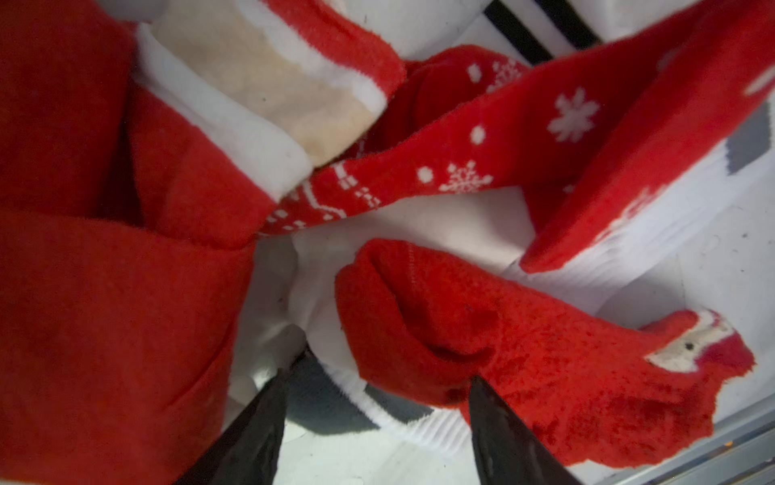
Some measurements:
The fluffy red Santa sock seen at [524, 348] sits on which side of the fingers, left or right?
Confirmed: right.
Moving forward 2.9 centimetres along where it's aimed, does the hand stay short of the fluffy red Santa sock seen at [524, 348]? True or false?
false
